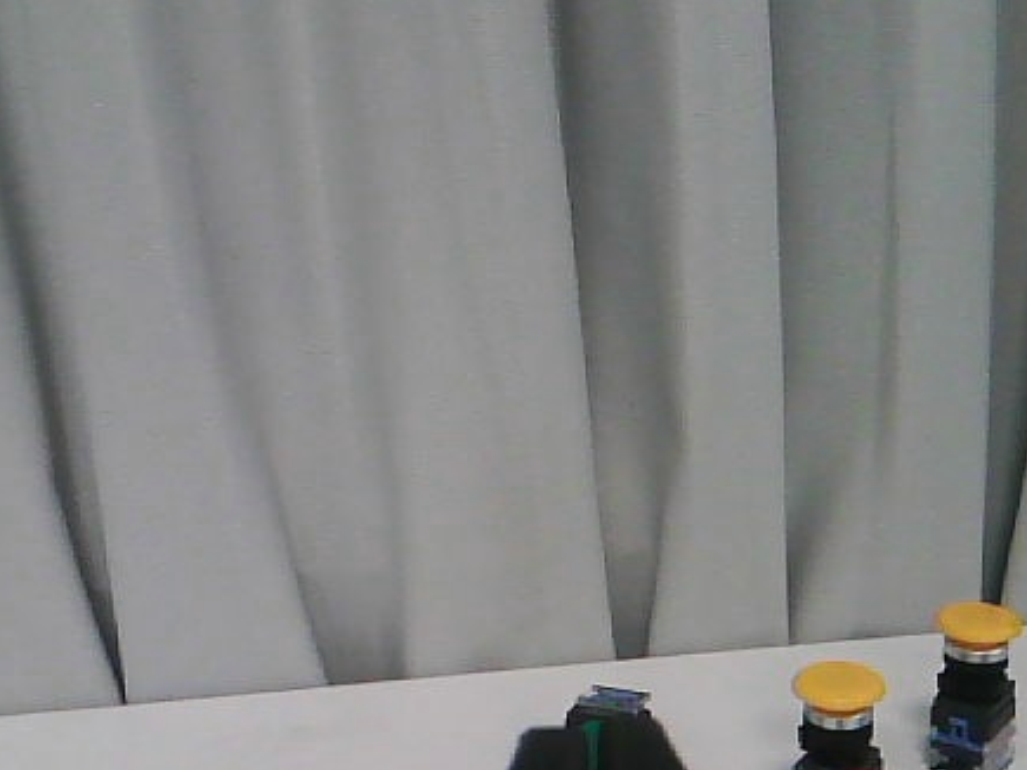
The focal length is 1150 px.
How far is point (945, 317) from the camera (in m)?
0.620
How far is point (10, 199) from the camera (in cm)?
57.0
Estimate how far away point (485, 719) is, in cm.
62.2
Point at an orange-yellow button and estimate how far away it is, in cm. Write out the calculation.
Location: (973, 622)
Opposite edges: (938, 625), (1023, 625)
Apparent span = 1023 - 938 = 85 px
Physical span ~ 3.7 cm
Distance from the camera = focal length * physical span / apparent span = 1150 * 3.7 / 85 = 50.1 cm
